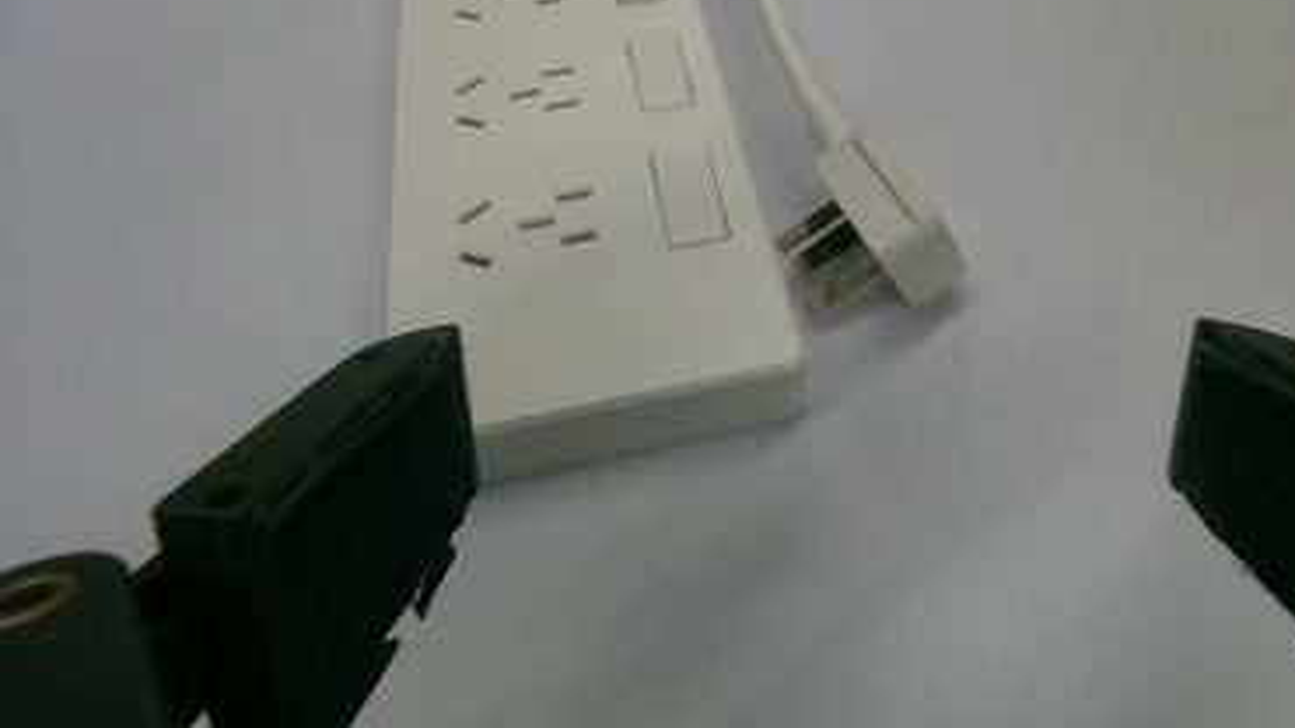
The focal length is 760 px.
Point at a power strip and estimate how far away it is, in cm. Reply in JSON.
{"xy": [579, 229], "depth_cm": 17.4}
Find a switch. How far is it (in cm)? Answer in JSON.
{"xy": [656, 57], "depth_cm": 20.4}
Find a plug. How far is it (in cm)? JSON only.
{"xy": [880, 236], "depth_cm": 16.3}
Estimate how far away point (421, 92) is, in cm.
20.1
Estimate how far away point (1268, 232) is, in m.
0.20
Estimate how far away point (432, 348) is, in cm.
8.3
